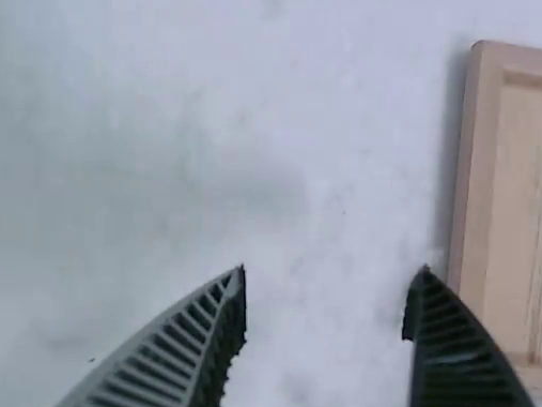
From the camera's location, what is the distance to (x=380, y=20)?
0.160 meters

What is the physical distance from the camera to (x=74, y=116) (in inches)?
6.05

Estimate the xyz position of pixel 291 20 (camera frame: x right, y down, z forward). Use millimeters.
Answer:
(7, -60, 158)

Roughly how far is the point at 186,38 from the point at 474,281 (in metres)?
0.120

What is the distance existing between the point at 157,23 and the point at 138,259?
0.076 meters

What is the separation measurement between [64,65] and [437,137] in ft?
0.404

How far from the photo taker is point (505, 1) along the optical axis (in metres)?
0.162

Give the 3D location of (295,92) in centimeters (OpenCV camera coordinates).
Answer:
(0.8, -3.6, 15.8)

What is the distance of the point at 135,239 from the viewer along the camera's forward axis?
155 millimetres

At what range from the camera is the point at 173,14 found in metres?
0.155

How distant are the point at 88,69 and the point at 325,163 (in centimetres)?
8.2

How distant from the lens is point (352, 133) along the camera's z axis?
15.9 centimetres

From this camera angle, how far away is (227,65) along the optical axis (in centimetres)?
15.6

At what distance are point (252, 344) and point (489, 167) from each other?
95mm

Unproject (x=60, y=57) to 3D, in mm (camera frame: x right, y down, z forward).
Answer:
(-67, -46, 153)

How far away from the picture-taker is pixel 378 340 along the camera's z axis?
16.1 cm

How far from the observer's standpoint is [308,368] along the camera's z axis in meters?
0.159

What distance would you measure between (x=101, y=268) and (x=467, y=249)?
0.381ft
